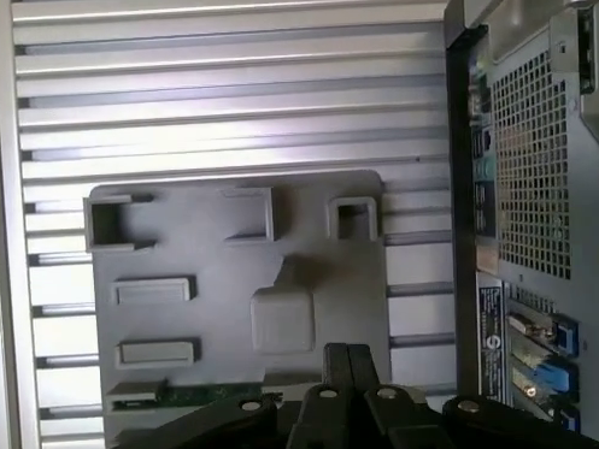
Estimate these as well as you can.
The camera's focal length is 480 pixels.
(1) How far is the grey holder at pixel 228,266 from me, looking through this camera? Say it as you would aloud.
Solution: thirty-five centimetres
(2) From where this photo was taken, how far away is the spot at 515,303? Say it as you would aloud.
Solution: thirty centimetres
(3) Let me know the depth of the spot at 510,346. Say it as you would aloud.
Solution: thirty-three centimetres
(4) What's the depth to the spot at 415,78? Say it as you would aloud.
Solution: thirty-five centimetres
